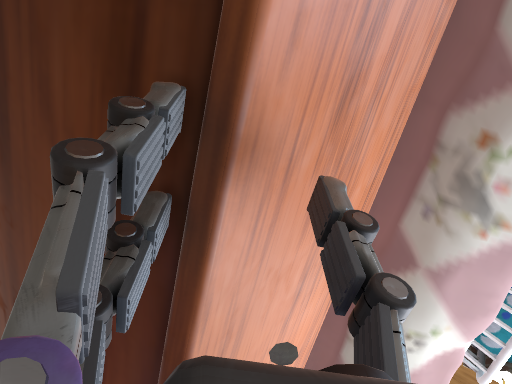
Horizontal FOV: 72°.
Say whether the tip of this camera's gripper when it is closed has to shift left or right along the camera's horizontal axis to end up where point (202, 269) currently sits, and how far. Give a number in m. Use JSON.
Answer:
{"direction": "left", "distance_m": 0.023}

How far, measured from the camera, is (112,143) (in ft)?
0.311

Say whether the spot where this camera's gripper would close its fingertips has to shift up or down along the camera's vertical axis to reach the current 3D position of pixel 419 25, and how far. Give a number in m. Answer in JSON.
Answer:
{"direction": "up", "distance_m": 0.157}

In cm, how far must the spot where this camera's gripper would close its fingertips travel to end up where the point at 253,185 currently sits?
2.9

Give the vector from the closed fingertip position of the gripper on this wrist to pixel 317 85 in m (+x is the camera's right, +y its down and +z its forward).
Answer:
(0.039, -0.062, 0.042)

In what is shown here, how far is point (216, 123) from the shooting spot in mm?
153

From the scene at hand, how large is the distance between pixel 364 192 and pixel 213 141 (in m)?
0.332

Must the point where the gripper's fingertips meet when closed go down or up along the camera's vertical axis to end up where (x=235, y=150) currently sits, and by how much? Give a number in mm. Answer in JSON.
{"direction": "up", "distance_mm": 22}

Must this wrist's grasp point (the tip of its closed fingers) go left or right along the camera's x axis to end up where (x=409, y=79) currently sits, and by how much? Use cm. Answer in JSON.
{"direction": "right", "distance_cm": 17.3}

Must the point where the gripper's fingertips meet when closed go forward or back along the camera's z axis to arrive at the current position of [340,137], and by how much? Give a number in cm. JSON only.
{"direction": "forward", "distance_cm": 11.6}

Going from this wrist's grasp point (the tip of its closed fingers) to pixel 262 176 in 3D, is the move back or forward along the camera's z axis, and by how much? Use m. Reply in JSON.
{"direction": "forward", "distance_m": 0.032}

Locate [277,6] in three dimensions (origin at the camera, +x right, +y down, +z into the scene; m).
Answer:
(0.008, -0.071, 0.136)

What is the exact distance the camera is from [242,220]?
0.189 meters

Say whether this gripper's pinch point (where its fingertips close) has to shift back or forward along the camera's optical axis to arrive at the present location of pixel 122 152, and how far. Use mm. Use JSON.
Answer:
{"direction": "back", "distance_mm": 56}

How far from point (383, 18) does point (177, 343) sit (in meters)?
0.246

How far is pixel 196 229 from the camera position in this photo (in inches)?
6.92

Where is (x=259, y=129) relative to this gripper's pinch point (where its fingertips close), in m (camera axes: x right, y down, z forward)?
(0.006, -0.032, 0.009)

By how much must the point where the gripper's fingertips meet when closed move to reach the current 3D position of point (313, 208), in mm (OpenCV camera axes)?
(32, 4, 13)

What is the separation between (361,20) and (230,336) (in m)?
0.223

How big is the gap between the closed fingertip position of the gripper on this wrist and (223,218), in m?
0.022
